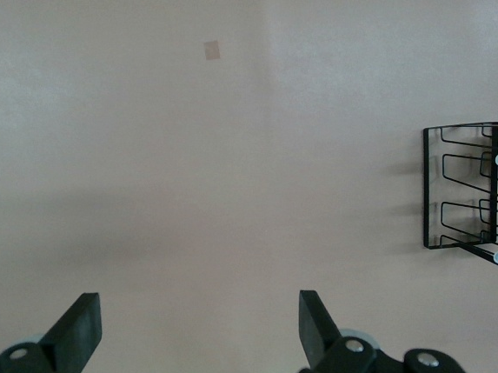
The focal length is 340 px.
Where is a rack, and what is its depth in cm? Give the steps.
Pixel: (460, 153)
Edges: (460, 124), (460, 247)
Size in the image = 247 - 124 = 123 px
Physical size ≈ 22.8 cm
Depth = focal length * physical size / size in the image = 340 * 22.8 / 123 = 63.0 cm
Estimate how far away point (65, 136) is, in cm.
58.1
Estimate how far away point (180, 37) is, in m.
0.57
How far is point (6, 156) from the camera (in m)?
0.58
